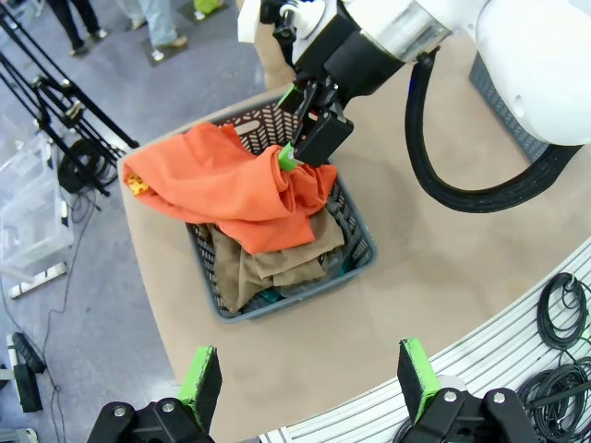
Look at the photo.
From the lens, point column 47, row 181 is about 1.5 meters away.
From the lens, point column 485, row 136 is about 0.6 meters away.
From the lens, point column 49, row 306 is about 1.4 meters away.
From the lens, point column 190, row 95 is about 1.7 meters away.
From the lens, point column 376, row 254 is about 0.4 meters away.
